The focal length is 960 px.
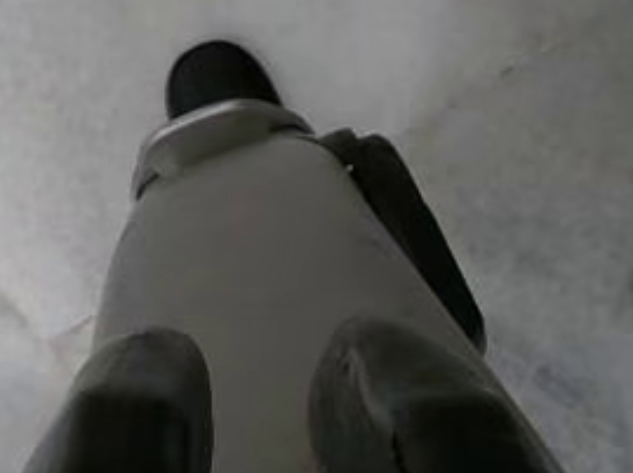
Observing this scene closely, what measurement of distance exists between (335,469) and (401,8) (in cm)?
54.2

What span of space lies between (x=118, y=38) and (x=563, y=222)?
1.010 feet

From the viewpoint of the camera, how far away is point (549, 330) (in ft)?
2.163

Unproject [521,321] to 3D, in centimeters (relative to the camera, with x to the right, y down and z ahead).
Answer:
(13.4, 5.7, 65.6)

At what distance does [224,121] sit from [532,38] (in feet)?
1.149

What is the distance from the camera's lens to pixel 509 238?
0.643 m

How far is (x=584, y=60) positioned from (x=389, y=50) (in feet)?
0.399

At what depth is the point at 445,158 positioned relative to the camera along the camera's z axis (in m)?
0.627

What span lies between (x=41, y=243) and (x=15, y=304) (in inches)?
1.84

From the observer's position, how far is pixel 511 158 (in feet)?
2.074

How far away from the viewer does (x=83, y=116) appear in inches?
23.49

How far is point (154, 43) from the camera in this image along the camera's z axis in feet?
1.942

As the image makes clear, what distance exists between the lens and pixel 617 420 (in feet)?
2.226

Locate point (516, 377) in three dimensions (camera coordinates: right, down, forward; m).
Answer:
(0.133, 0.096, 0.664)

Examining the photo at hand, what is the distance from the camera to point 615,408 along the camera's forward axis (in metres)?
0.676

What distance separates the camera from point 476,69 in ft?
2.027

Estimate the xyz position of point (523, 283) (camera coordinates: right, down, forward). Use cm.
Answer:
(13.4, 3.2, 65.1)
